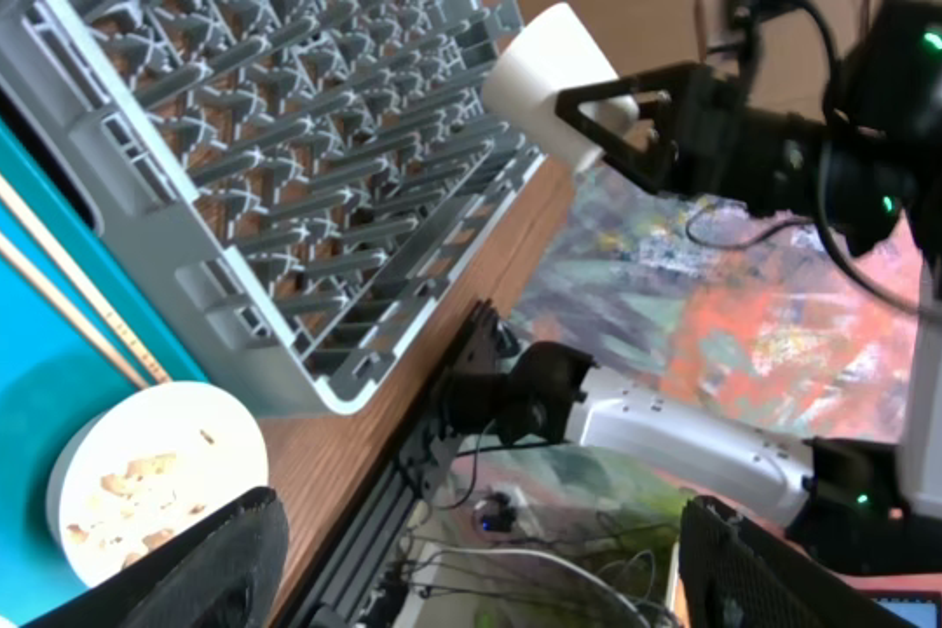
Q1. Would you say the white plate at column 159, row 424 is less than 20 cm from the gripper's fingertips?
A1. No

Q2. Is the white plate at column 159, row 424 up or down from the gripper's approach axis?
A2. Down

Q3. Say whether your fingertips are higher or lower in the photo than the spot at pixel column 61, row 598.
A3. Higher

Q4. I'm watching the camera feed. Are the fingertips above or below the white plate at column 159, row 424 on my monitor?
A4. Below

